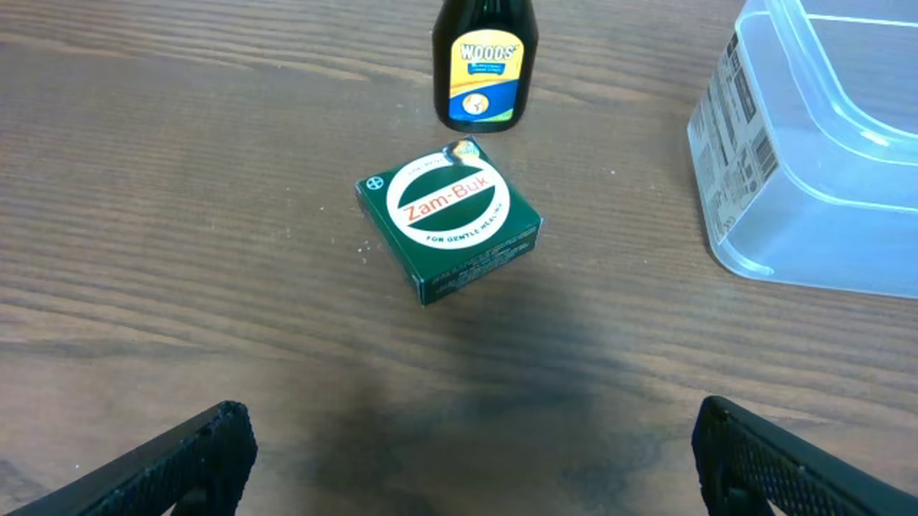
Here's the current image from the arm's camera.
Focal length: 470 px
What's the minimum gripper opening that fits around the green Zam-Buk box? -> I'd say 6.3 cm.
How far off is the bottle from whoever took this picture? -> Roughly 21.9 cm from the viewpoint.
